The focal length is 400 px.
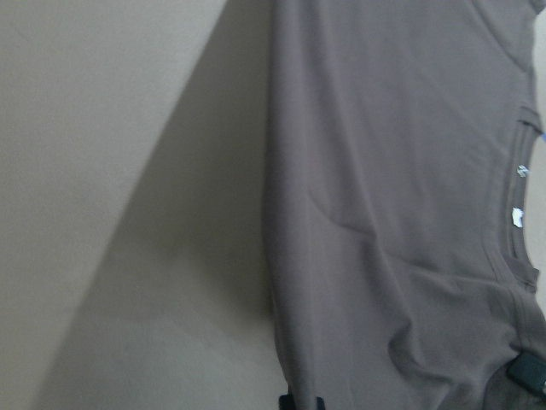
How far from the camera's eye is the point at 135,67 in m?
0.200

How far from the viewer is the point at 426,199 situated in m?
0.317

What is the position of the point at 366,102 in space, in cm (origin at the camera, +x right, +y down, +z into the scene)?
(6.6, -7.4, 28.1)

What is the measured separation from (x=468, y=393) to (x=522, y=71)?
33.5 cm

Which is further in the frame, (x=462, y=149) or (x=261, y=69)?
(x=462, y=149)

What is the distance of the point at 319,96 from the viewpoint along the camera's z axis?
0.827ft

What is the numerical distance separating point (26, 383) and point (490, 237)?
37.1 centimetres

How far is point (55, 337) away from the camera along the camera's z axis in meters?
0.176

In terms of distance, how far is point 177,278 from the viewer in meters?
0.207

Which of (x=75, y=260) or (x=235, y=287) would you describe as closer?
(x=75, y=260)

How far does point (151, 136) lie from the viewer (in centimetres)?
20.3

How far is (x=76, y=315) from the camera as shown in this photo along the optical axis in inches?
7.12

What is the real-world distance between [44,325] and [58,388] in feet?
0.096

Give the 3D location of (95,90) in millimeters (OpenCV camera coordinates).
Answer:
(-85, -55, 189)

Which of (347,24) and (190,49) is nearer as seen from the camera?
(190,49)

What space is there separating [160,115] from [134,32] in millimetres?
43

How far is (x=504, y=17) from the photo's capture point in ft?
1.341

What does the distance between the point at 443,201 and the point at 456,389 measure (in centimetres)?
14.6

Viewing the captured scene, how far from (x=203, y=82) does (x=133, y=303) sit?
0.404 ft

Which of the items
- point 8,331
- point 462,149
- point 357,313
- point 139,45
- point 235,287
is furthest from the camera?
point 462,149

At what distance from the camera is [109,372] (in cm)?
18.8

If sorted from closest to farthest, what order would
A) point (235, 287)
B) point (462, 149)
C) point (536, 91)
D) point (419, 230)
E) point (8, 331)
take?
1. point (8, 331)
2. point (235, 287)
3. point (419, 230)
4. point (462, 149)
5. point (536, 91)

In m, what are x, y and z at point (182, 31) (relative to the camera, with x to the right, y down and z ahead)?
(-0.049, -0.095, 0.214)
